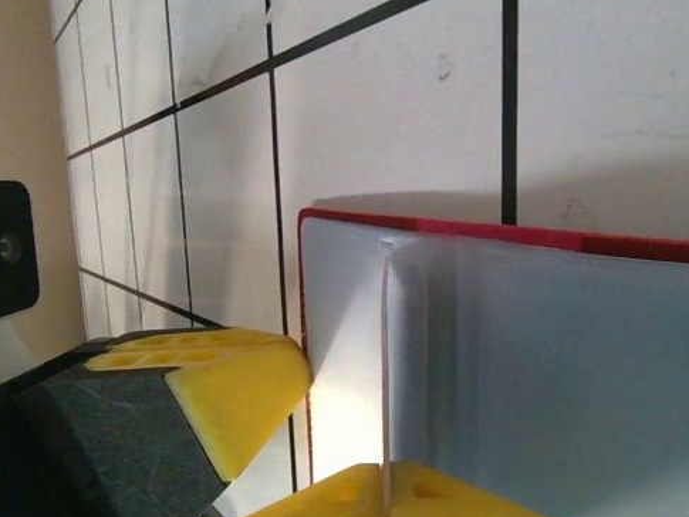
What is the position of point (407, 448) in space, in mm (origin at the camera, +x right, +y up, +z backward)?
(14, -43, -123)

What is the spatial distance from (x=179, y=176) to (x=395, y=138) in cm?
16.5

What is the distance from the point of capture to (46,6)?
1.864 feet

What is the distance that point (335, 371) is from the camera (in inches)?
6.37

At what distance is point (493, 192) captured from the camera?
11.5cm

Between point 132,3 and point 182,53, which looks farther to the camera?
point 132,3

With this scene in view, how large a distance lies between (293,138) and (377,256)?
6.3 centimetres

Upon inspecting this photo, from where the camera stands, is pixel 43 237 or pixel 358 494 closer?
pixel 358 494

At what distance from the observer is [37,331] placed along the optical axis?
22.90 inches

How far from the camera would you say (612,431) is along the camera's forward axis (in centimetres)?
8.8

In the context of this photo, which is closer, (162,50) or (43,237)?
(162,50)

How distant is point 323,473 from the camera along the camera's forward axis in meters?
0.181

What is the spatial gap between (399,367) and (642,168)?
0.063 m

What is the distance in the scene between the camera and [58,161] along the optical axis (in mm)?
580

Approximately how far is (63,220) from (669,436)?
60.7cm

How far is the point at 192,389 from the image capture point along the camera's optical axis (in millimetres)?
147

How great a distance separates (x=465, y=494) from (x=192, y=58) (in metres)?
0.223

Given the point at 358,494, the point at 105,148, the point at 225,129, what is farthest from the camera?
the point at 105,148

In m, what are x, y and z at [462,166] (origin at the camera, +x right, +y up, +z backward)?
(0.026, 0.020, -0.122)

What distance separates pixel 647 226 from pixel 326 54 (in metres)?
0.105

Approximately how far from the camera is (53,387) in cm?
15.2

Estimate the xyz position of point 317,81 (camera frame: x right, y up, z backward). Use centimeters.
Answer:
(-0.8, 5.2, -16.7)

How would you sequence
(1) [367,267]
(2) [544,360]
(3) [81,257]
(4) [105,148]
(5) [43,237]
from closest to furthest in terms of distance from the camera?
(2) [544,360] → (1) [367,267] → (4) [105,148] → (3) [81,257] → (5) [43,237]
